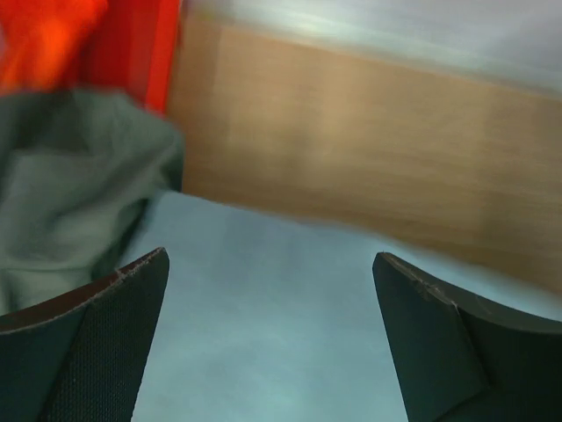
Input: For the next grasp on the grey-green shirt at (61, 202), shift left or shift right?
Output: Left.
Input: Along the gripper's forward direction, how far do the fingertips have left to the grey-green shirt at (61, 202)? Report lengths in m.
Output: 0.059m.
